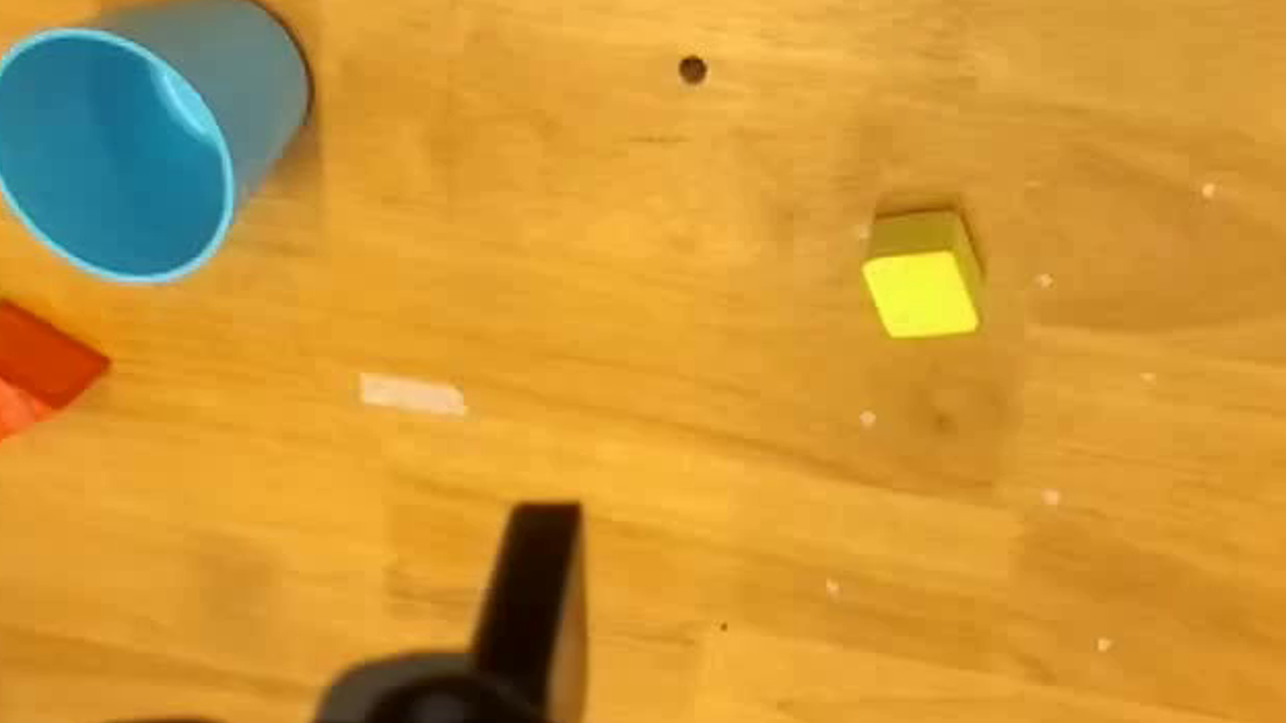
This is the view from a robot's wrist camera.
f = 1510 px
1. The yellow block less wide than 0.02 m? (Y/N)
N
